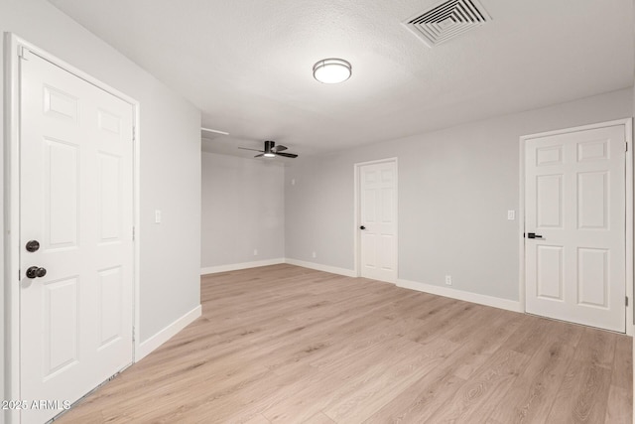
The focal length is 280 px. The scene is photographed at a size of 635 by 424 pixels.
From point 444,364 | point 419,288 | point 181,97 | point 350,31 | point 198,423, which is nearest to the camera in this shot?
point 198,423

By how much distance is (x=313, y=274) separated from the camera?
5.90m

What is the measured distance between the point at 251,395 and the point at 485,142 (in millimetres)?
4079

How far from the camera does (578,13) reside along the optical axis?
72.2 inches

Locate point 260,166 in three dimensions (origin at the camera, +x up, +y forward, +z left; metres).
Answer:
(1.11, 6.86, 1.39)

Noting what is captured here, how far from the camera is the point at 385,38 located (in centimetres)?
208

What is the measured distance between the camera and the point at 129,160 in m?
2.34

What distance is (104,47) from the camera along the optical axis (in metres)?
2.12

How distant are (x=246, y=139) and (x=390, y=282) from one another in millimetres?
3657

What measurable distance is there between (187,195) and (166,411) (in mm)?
2116

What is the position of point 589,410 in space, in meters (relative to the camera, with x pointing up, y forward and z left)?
(-1.27, 1.81, -1.75)

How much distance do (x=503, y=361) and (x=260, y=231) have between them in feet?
17.8

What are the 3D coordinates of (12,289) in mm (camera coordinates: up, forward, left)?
(-410, 1495, 1618)

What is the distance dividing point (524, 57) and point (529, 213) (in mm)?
2039

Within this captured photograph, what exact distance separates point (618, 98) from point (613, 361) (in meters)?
2.64

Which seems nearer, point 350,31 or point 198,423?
point 198,423

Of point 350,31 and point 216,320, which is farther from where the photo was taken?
point 216,320

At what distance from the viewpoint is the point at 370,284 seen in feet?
16.6

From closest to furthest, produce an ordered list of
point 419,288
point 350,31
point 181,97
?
point 350,31, point 181,97, point 419,288

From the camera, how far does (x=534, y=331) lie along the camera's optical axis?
9.95ft

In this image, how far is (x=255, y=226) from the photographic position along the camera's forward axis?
6793mm

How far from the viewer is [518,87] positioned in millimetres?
2918

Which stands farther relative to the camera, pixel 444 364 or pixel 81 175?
pixel 444 364
